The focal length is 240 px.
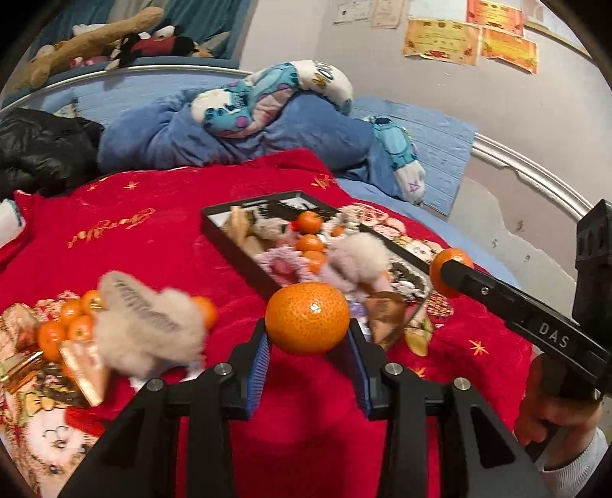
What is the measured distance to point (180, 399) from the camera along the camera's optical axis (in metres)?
0.061

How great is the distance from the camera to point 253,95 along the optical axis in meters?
0.590

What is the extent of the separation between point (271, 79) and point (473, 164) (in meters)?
0.756

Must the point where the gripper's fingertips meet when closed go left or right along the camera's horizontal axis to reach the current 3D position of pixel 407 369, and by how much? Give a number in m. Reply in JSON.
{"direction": "right", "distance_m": 0.037}

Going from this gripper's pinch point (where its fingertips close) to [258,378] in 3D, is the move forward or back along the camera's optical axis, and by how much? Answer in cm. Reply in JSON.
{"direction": "back", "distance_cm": 4.9}

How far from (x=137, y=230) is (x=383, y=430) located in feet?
1.403

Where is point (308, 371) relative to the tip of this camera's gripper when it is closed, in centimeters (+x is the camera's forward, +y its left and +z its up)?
(6.0, -0.2, -6.0)

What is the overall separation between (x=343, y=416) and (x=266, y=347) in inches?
4.47

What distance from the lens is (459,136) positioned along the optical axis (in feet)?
2.151

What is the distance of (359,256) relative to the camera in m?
0.240

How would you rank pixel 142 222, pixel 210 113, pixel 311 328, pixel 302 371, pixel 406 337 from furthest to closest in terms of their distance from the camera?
pixel 210 113
pixel 142 222
pixel 406 337
pixel 302 371
pixel 311 328

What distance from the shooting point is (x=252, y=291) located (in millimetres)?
266

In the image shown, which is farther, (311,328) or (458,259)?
(458,259)

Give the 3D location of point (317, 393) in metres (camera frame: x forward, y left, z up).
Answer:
(0.174, -0.009, -0.108)

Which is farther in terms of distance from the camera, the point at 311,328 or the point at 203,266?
the point at 203,266

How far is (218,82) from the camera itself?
35.04 inches

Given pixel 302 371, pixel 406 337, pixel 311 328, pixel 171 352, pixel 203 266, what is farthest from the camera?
pixel 203 266

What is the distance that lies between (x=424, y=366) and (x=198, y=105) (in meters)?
0.806

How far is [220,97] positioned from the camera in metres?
0.568

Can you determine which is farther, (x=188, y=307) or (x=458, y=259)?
(x=188, y=307)

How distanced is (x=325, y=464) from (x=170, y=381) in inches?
5.41

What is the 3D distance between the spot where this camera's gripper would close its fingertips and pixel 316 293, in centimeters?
3.6

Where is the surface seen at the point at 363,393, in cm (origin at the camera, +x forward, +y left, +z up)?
(7.1, -2.0, -4.5)

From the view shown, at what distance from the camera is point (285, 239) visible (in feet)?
1.017

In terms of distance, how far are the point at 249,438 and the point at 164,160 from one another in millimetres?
703

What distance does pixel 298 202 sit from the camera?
44.5 cm

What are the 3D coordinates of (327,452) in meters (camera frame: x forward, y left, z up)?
(0.131, -0.015, -0.140)
